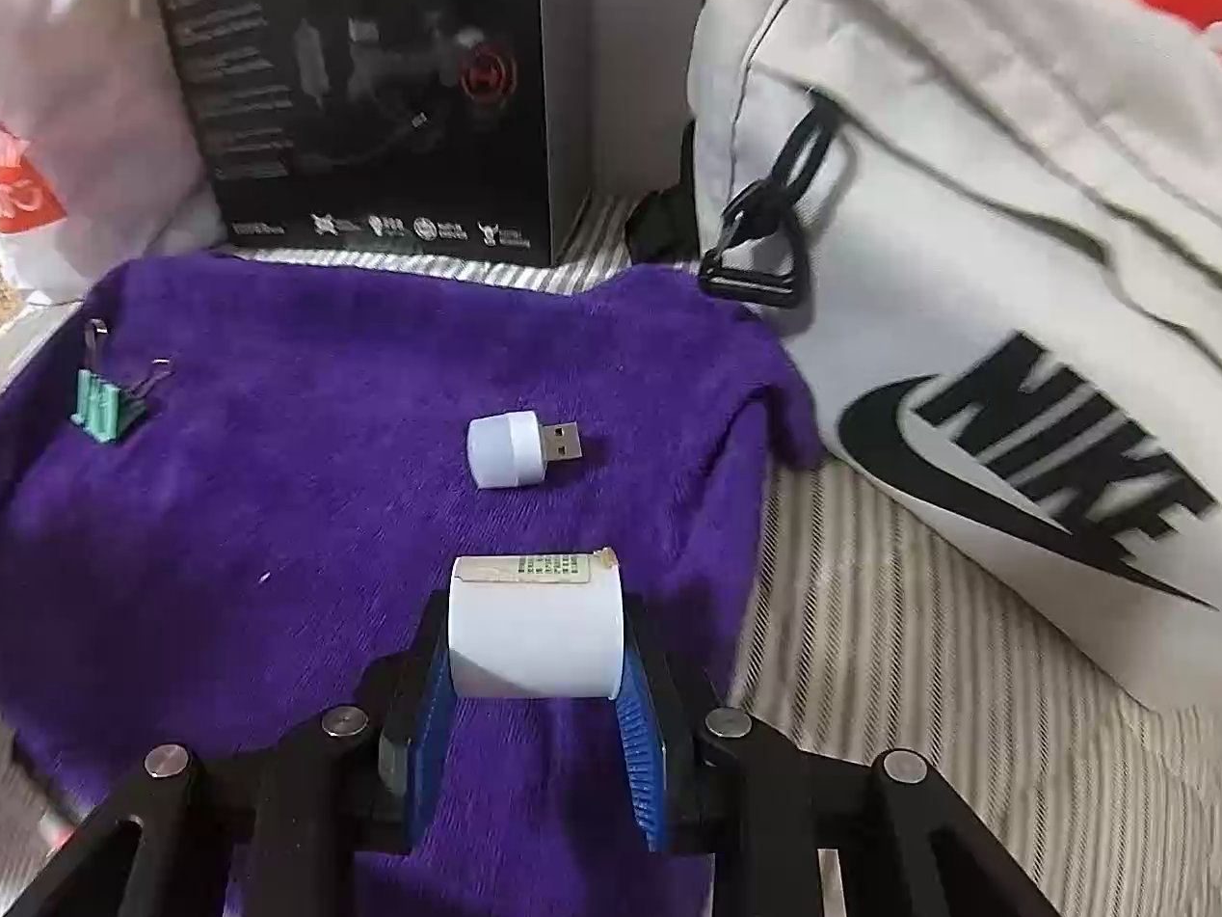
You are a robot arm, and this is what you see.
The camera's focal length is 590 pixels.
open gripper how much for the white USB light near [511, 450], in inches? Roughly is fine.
It's about 1 inch across.
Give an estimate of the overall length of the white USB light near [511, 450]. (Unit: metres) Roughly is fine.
It measures roughly 0.04 metres.
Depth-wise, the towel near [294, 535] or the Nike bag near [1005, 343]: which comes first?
The Nike bag is in front.
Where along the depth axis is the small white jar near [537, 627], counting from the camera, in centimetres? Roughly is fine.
10 centimetres or so.
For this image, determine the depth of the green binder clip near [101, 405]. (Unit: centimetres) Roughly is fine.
It's roughly 22 centimetres from the lens.
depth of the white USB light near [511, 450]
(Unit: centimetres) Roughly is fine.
Close to 18 centimetres.
